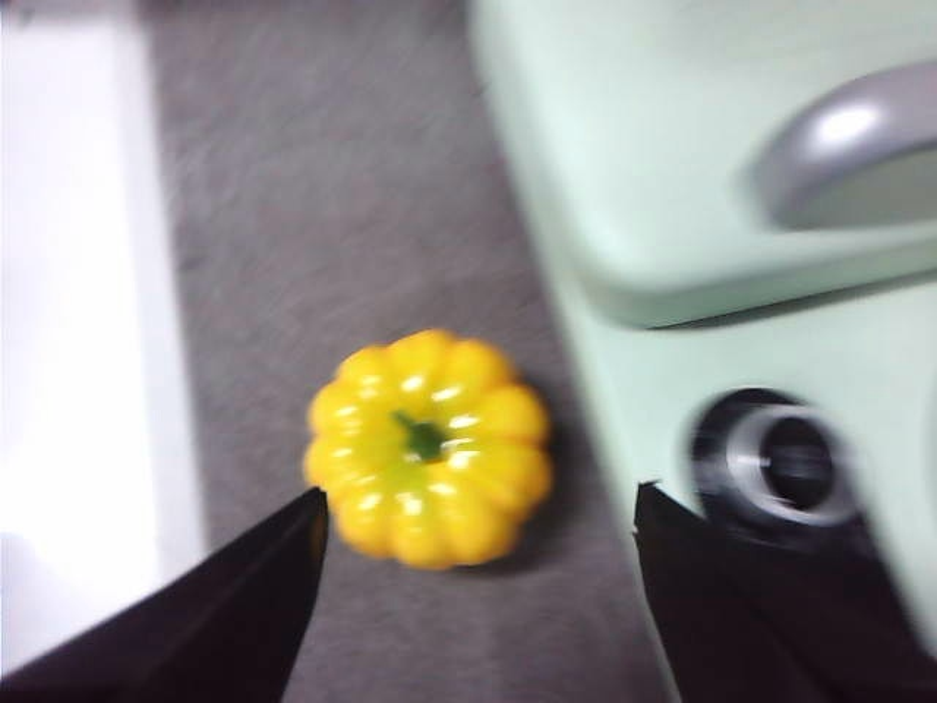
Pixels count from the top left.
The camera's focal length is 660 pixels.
The sideways correction needed to align the end effector with the pumpkin at (428, 445) is 0.018m left.
The camera is separated from the pumpkin at (428, 445) by 0.214m.
